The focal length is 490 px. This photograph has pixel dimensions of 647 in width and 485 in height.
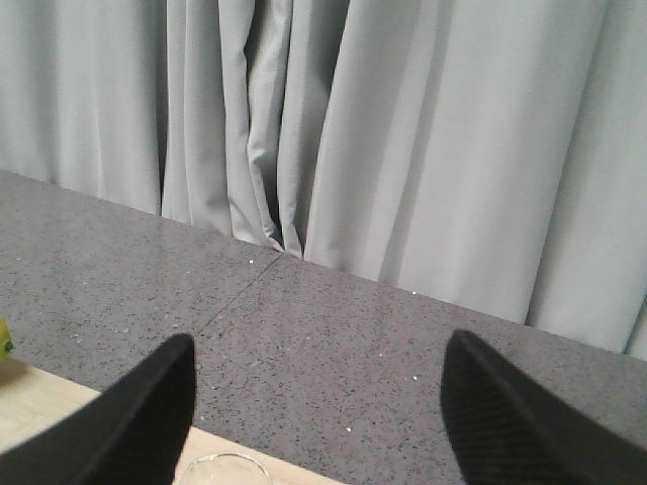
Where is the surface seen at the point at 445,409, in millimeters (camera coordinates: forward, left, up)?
(114, -27, -41)

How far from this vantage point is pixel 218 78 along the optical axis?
62.5 cm

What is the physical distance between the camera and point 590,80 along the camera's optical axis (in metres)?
0.52

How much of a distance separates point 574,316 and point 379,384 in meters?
0.28

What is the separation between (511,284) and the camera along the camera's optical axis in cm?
59.0

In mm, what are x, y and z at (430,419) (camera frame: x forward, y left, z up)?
(431, -89, -162)

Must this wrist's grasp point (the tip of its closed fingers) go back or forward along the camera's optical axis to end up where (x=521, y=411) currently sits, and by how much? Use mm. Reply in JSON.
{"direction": "back", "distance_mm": 38}

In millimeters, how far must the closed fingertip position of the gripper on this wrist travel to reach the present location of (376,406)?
343

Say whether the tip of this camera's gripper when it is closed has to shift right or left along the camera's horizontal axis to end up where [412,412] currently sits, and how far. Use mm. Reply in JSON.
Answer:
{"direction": "right", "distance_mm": 74}

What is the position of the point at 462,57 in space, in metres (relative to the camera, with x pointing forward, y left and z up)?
(0.548, -0.148, 0.193)

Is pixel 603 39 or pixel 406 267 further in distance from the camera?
pixel 406 267

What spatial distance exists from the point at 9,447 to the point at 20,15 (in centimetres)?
61.2

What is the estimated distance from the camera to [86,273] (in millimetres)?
563

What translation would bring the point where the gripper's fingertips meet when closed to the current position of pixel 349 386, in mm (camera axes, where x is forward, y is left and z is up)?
(338, -19, -110)

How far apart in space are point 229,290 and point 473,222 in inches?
11.61

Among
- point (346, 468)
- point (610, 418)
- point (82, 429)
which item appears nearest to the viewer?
point (82, 429)

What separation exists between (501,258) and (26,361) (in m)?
0.49

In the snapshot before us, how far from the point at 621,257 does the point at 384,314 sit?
0.27m

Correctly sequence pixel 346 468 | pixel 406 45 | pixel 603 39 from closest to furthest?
pixel 346 468 < pixel 603 39 < pixel 406 45

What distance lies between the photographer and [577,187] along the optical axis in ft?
1.81

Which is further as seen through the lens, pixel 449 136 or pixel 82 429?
pixel 449 136

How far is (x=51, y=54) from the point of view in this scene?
72.0cm

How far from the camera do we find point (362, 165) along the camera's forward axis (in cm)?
61.2

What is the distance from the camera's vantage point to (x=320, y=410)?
1.383ft

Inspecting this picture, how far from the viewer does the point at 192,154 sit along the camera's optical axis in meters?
0.66

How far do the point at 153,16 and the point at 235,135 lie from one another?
191 mm
